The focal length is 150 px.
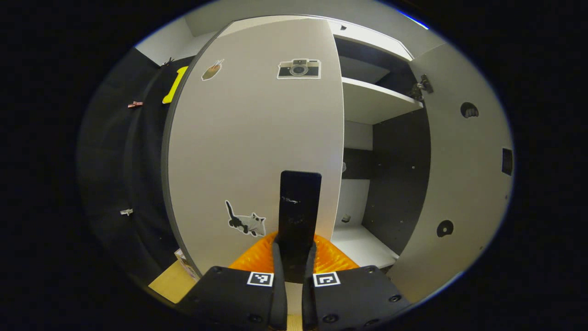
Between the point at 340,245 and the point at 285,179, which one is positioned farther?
the point at 340,245

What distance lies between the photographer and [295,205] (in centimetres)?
11.4

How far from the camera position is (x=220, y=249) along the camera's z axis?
0.551 feet

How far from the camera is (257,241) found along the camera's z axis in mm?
166

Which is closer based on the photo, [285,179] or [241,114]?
[285,179]

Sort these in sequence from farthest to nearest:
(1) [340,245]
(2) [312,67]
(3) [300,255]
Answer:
(1) [340,245], (2) [312,67], (3) [300,255]

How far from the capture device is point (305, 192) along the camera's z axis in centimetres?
11.4

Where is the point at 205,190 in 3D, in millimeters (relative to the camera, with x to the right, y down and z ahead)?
(-111, 32, 160)

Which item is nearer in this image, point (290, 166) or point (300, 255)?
point (300, 255)

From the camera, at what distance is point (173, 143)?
151 millimetres

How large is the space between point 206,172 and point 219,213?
6.1cm

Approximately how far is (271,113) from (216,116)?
0.07 m

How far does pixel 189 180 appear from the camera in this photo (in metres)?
0.16

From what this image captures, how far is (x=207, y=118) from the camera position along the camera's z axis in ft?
0.50

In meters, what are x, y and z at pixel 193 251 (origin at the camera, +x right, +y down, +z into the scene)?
(-0.173, 0.165, 0.169)

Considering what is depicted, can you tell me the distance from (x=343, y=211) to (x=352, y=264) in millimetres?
436

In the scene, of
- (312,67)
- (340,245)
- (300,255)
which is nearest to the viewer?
(300,255)

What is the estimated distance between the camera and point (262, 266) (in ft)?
0.25

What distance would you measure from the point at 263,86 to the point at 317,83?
6.5 centimetres

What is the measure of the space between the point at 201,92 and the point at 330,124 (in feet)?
0.59

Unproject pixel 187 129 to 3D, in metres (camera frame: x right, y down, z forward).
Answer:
(-0.140, -0.057, 0.151)

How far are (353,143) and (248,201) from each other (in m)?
0.40

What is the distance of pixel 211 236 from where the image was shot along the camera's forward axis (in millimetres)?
166
